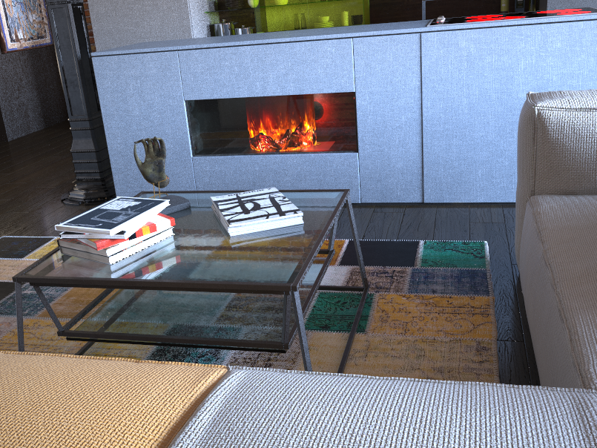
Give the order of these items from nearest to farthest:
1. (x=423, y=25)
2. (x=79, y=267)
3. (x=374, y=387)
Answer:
(x=374, y=387), (x=79, y=267), (x=423, y=25)

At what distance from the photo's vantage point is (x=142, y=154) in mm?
3507

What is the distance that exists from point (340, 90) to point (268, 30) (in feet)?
9.38

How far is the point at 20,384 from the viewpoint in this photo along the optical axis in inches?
47.5

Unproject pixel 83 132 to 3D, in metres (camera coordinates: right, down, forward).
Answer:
(-1.23, -0.53, 3.74)

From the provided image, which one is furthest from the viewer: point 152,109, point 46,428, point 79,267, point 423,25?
point 152,109

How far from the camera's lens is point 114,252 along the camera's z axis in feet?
5.67

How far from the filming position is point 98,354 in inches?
81.8

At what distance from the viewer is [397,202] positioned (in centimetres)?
328

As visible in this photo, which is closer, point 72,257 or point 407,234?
point 72,257

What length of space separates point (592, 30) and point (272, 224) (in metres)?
1.81

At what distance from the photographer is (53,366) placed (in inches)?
51.3

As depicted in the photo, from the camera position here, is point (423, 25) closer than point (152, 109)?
Yes

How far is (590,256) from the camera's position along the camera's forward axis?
1.61 meters

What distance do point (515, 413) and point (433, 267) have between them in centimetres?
150

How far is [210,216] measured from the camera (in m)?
2.03

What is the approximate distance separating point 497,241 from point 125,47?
222cm

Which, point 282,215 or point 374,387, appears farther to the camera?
point 282,215

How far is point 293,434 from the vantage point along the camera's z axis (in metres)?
0.98

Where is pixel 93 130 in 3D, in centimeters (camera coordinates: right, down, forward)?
(-118, -54, 373)

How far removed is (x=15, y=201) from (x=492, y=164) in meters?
2.75

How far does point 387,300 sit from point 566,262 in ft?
2.56

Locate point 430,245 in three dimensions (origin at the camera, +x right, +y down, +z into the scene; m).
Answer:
(0.54, 0.09, 2.73)
